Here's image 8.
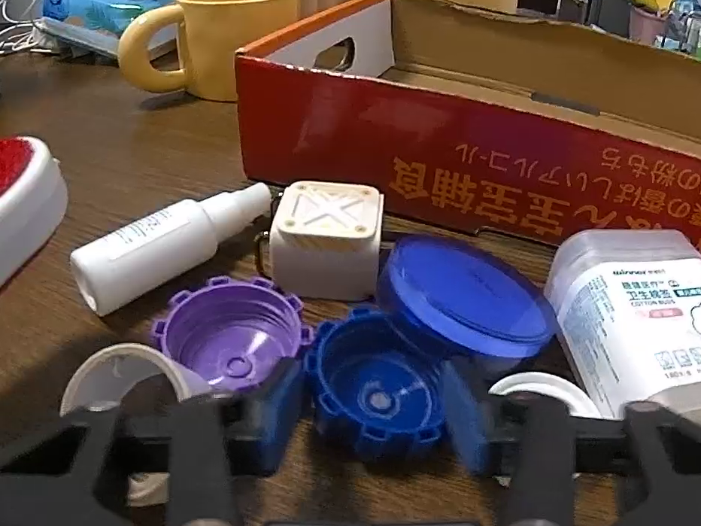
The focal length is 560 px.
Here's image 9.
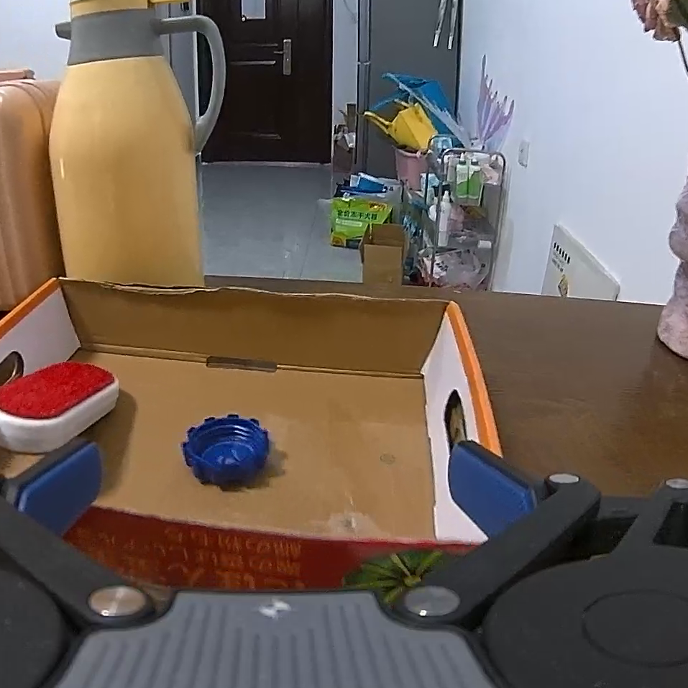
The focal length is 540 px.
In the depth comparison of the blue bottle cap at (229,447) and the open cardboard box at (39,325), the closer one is the blue bottle cap.
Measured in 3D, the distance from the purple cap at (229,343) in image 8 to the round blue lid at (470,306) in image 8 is 8.9 centimetres.
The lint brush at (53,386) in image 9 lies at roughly 32.6 centimetres from the camera.
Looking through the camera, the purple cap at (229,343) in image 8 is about 19.9 centimetres away.
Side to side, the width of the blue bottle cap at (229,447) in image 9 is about 5.4 centimetres.
